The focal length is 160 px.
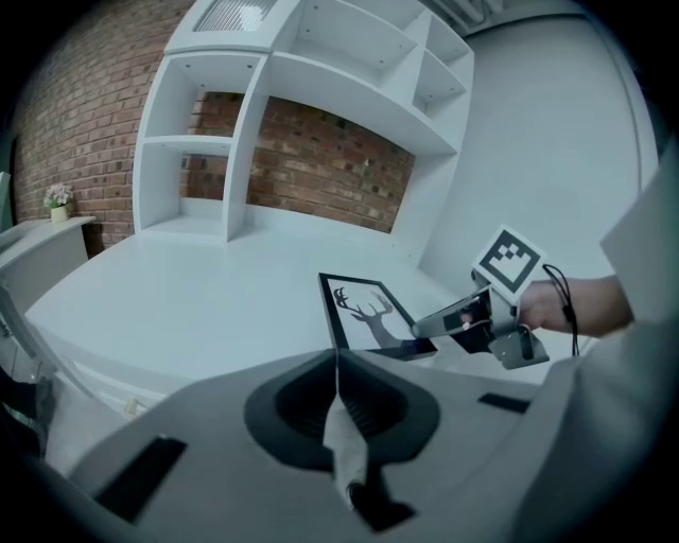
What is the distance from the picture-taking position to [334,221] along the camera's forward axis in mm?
674

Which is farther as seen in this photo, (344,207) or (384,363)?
(344,207)

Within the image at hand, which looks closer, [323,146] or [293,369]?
[293,369]

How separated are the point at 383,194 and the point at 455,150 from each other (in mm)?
407

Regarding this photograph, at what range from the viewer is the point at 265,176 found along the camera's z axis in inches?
22.40

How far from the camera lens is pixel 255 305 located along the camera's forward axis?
8.32 inches

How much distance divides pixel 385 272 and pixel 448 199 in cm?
39.8

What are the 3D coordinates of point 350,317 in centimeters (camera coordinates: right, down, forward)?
(1.8, 6.9, 23.3)

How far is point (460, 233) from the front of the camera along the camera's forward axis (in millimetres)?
509

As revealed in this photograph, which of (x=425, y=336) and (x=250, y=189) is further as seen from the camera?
(x=250, y=189)

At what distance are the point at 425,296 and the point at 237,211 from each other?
0.601m

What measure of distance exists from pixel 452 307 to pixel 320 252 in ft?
1.249

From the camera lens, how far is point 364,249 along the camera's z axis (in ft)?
2.167

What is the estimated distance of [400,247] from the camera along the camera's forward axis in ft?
2.469

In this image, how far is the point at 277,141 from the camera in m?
0.516

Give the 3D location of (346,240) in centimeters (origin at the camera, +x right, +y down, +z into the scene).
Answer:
(3.5, -14.6, 72.9)

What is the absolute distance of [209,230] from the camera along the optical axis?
0.375 meters

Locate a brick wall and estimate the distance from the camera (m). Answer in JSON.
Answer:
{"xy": [318, 158], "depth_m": 0.605}
